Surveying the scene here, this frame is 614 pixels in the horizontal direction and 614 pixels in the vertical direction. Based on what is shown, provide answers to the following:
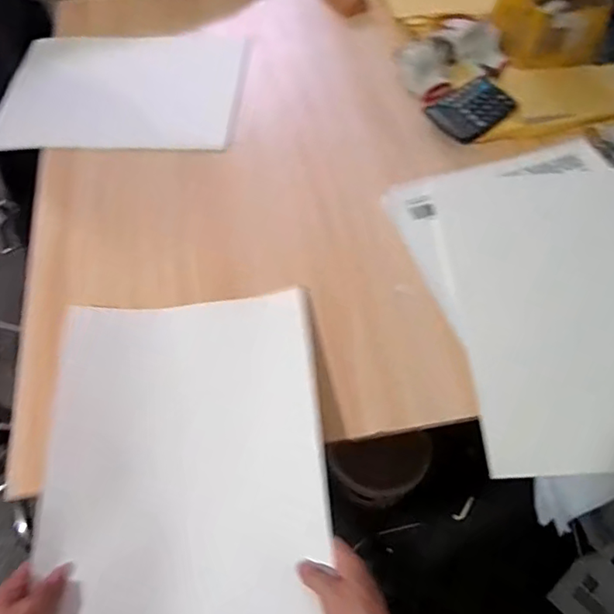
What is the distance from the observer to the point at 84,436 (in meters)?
0.685

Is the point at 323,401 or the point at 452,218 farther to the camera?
the point at 452,218

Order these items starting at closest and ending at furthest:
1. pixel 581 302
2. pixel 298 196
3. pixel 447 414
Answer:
pixel 447 414
pixel 581 302
pixel 298 196

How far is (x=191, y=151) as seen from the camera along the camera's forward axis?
109.1 cm

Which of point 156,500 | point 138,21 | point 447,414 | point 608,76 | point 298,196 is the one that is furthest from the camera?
point 138,21

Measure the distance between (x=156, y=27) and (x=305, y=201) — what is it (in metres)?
0.662

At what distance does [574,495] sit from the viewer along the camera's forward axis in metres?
0.731

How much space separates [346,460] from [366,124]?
753 mm

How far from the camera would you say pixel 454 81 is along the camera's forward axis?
1.119m

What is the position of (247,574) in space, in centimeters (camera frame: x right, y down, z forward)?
(-7.7, 34.7, 69.0)

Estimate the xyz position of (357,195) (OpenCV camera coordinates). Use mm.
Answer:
(88, -196, 986)

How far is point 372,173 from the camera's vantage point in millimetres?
1016

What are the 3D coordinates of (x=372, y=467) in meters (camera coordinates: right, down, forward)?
(0.156, 0.383, 1.293)

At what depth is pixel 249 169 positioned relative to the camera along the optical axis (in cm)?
106.1

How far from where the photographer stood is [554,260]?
0.877 m

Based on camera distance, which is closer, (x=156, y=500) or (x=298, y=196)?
(x=156, y=500)

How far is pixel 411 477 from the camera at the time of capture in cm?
128.3

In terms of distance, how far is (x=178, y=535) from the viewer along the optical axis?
2.241 ft

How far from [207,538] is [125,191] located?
656 mm

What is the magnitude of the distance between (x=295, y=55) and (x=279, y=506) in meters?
0.969

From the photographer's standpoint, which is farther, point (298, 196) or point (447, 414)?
point (298, 196)

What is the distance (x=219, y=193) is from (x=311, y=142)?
0.682ft

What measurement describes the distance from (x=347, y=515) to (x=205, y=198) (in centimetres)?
85.1
